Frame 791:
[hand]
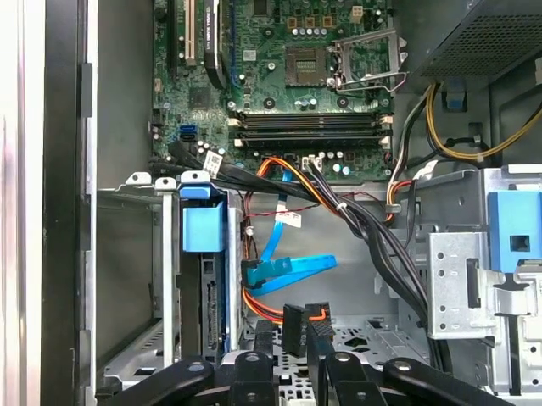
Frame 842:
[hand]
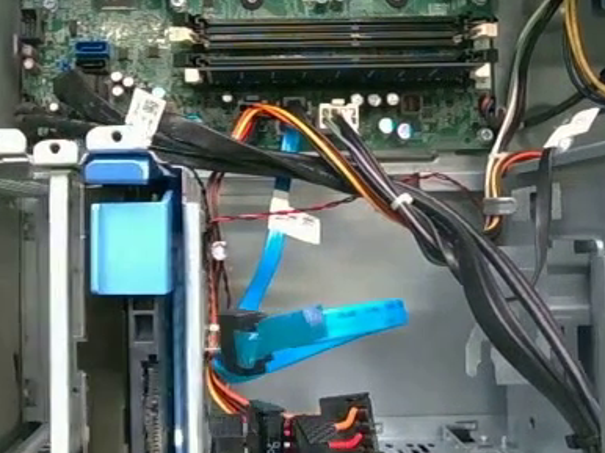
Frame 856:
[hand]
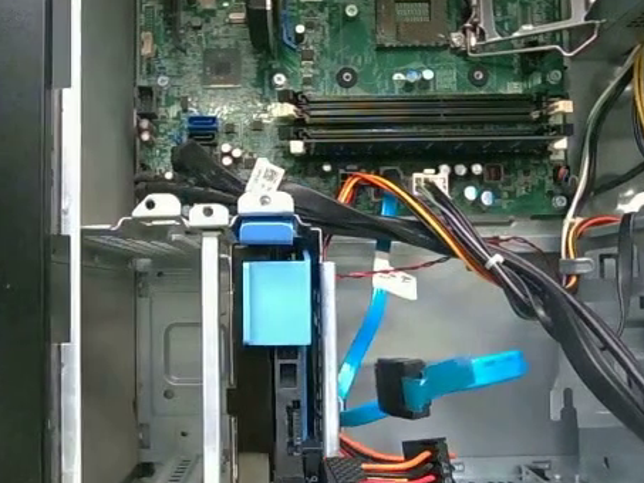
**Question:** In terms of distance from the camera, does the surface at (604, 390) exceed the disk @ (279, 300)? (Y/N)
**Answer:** Y

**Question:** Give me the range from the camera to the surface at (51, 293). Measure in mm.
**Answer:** 157 mm

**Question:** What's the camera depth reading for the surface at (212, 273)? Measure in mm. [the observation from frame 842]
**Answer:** 254 mm

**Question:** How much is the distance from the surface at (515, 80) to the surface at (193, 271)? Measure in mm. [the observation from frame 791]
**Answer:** 336 mm

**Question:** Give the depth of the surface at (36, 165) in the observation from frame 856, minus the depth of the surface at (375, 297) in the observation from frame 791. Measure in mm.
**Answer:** -194 mm

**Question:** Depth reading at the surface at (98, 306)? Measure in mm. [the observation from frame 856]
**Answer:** 251 mm

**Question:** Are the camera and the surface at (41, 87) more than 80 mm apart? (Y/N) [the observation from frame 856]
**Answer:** Y

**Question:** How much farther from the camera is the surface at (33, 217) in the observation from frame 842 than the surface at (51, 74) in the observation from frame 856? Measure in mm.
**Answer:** 155 mm

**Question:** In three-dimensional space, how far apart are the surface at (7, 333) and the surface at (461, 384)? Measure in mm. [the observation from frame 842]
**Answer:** 236 mm

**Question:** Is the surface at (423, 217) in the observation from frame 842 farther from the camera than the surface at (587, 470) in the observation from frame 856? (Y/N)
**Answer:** N

